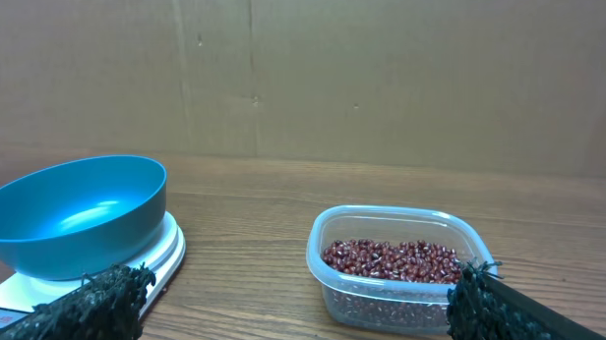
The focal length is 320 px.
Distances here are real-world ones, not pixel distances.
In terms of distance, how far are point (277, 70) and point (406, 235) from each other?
38.2 centimetres

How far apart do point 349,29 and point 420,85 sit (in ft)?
0.512

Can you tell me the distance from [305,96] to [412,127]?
0.678ft

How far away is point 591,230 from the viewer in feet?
1.400

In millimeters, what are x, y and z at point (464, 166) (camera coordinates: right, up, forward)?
(308, 7, 607)

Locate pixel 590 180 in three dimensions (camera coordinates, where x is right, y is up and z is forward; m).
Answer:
(0.508, -0.018, 0.560)

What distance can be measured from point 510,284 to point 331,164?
13.96 inches

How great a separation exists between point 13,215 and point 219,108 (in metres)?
0.372

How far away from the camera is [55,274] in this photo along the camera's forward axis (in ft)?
0.907

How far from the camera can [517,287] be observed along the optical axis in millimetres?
336

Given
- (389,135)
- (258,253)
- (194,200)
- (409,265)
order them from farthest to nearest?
(389,135), (194,200), (258,253), (409,265)

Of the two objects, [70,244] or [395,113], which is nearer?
[70,244]

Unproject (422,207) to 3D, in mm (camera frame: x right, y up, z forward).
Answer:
(180, -57, 480)

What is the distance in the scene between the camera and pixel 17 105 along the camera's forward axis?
69.1cm

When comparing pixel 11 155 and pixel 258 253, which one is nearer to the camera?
pixel 258 253

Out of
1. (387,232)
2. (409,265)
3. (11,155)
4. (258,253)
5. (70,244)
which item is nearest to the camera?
(70,244)

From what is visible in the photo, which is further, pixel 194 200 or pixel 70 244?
pixel 194 200

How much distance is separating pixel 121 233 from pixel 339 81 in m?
0.428

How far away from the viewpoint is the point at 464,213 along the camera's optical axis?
0.466 metres

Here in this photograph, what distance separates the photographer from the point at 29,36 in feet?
2.035

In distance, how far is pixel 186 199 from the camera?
1.658ft

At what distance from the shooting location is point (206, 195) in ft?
1.700

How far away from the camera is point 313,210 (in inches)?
18.74
